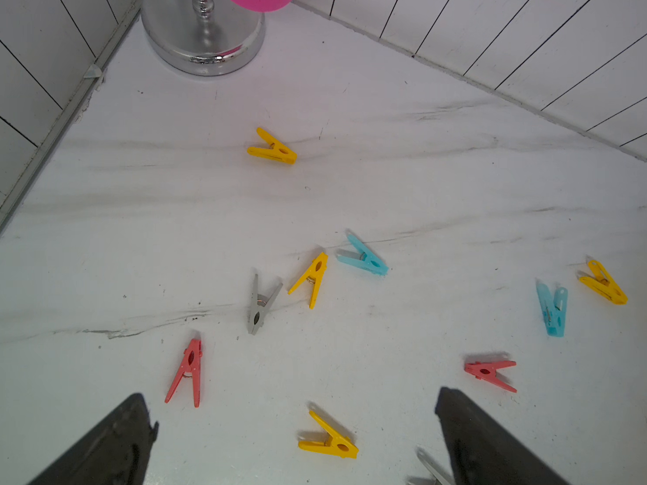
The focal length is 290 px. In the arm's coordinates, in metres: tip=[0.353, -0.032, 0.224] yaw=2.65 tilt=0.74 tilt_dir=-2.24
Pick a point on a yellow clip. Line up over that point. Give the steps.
Yellow clip: pixel (330, 439)
Where the gripper would land: (250, 344)
Error right in the picture ≈ 0.077 m
Error up in the picture ≈ -0.081 m
Picture right, in the arm's axes = (cos(yaw), sin(yaw)) = (cos(2.65), sin(2.65)) = (-0.882, 0.472)
Picture up, in the arm's axes = (-sin(yaw), cos(yaw)) = (-0.472, -0.882)
Move = error right · picture right + error up · picture up = 0.077 · (-0.882, 0.472) + (-0.081) · (-0.472, -0.882) = (-0.030, 0.108) m
New position = tip + move = (0.353, -0.032) + (-0.030, 0.108) = (0.323, 0.076) m
Distance to move = √((-0.030)² + 0.108²) = 0.112 m
Lined up before the move (within 0.02 m)? 0.112 ≥ 0.02, so no
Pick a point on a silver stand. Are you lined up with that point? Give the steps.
Silver stand: pixel (203, 40)
Where the gripper would land: (250, 344)
Error right in the picture ≈ -0.066 m
Error up in the picture ≈ 0.325 m
Picture right, in the arm's axes = (cos(yaw), sin(yaw)) = (cos(2.65), sin(2.65)) = (-0.882, 0.472)
Picture up, in the arm's axes = (-sin(yaw), cos(yaw)) = (-0.472, -0.882)
Move = error right · picture right + error up · picture up = -0.066 · (-0.882, 0.472) + 0.325 · (-0.472, -0.882) = (-0.095, -0.318) m
New position = tip + move = (0.353, -0.032) + (-0.095, -0.318) = (0.258, -0.350) m
Distance to move = √((-0.095)² + (-0.318)²) = 0.332 m
Lined up (within 0.02 m)? 0.332 ≥ 0.02, so no
